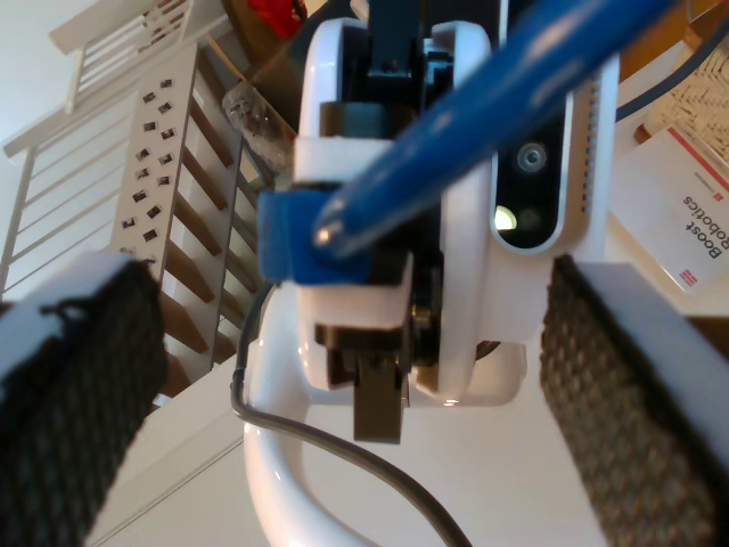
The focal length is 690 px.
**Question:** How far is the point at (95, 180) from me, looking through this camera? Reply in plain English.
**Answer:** The image puts the point at (95, 180) at a depth of 279 cm.

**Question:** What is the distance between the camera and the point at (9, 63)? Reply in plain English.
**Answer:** The point at (9, 63) is at a depth of 294 cm.

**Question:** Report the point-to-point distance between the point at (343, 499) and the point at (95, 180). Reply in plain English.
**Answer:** The segment joining the point at (343, 499) and the point at (95, 180) has a length of 210 cm.

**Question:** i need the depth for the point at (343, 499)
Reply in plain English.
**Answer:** The point at (343, 499) is at a depth of 114 cm.

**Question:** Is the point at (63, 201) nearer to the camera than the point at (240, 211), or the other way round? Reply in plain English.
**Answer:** Comparing the point at (240, 211) and the point at (63, 201), the smaller distance from the camera belongs to the point at (63, 201).

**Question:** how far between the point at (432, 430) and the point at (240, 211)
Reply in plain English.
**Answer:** The direct distance between the point at (432, 430) and the point at (240, 211) works out to 228 cm.

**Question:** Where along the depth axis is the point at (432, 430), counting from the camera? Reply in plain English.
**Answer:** The camera's distance to the point at (432, 430) comes out to 117 cm.

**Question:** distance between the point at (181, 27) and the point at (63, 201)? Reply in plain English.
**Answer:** The point at (181, 27) and the point at (63, 201) sit about 88 cm from each other.

